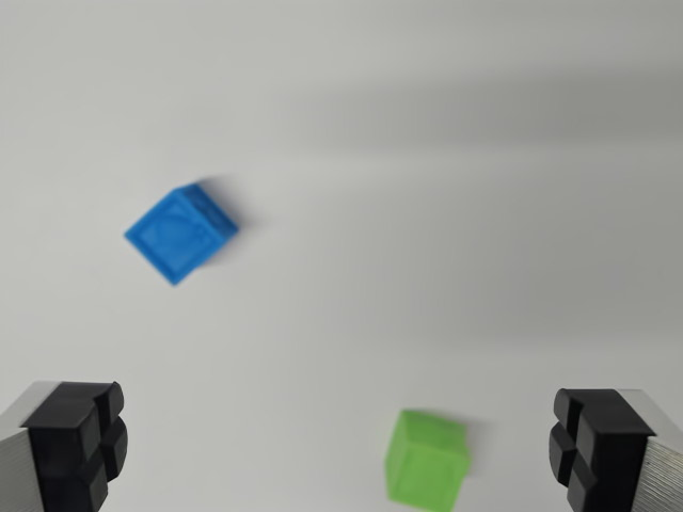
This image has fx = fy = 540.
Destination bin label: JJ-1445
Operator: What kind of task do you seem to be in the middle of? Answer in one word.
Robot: Manipulation
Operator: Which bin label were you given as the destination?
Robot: Bin JJ-1445
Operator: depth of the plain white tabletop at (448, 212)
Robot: About 447 mm
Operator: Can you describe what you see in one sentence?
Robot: A blue block and a green block sit apart on a pale, plain surface, with two dark gripper fingers visible at the lower edges of the view.
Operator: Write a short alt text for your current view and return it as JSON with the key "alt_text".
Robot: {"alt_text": "A blue block and a green block on a plain pale surface, with black gripper fingers at the lower left and right edges."}
